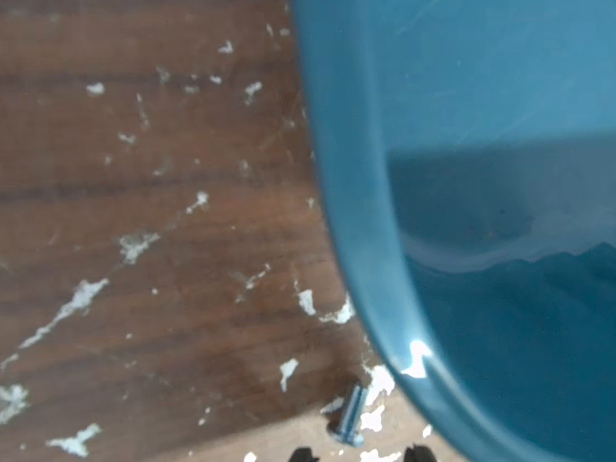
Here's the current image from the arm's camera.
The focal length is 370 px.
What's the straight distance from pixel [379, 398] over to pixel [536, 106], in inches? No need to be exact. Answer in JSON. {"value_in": 4}
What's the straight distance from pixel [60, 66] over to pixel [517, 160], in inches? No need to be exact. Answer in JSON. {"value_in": 4}
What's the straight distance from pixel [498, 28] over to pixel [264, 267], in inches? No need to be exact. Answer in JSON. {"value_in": 3}
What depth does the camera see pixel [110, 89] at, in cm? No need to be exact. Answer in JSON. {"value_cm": 9}
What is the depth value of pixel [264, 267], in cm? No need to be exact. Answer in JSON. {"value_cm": 10}
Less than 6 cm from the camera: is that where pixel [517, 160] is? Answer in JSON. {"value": false}
